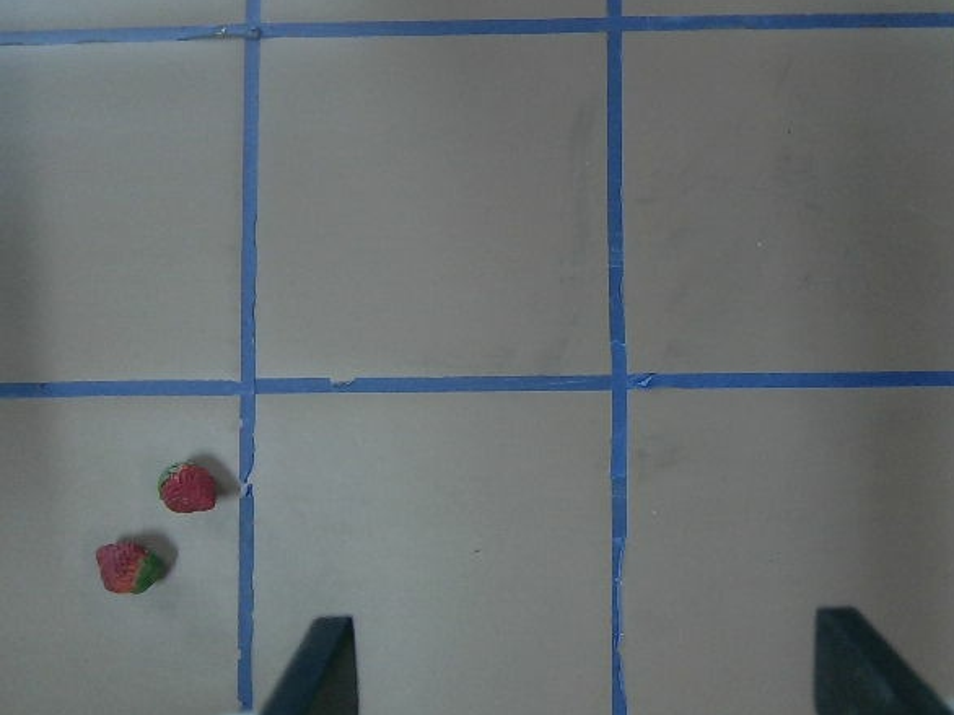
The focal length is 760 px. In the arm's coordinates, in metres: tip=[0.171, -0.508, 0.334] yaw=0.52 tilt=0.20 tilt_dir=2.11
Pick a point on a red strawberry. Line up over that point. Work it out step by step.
Red strawberry: pixel (186, 484)
Spot straight below the gripper: (551, 494)
Gap right in the picture: about -0.224 m
Gap up in the picture: about 0.013 m
Picture right, in the arm's axes = (cos(yaw), sin(yaw)) = (cos(0.52), sin(0.52)) = (0.868, 0.497)
Picture up, in the arm's axes = (-sin(yaw), cos(yaw)) = (-0.497, 0.868)
Move = gap right * picture right + gap up * picture up = -0.224 * (0.868, 0.497) + 0.013 * (-0.497, 0.868) = (-0.201, -0.100) m
Target = tip + move = (0.171, -0.508) + (-0.201, -0.100) = (-0.030, -0.608) m
Distance to move = sqrt((-0.201)^2 + (-0.100)^2) = 0.225 m
Lined up before moving (within 0.02 m)? 0.225 >= 0.02, so no
